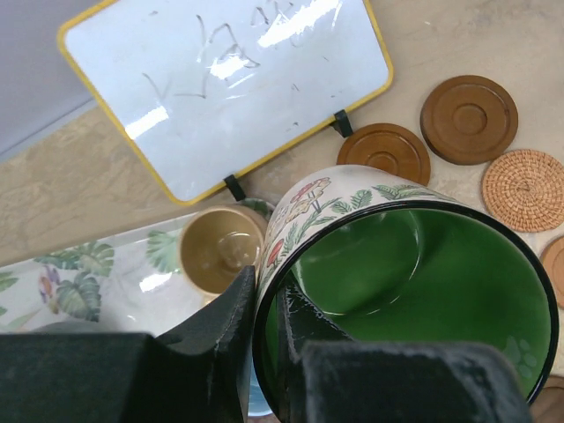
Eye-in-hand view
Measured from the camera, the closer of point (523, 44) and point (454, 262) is point (454, 262).
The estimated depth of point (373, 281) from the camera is 7 inches.
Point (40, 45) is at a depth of 15 inches.
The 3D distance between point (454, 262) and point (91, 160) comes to 18 inches.
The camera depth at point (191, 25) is 13 inches.
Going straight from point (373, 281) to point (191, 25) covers 12 inches.
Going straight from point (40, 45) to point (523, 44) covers 22 inches.
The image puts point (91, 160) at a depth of 18 inches.
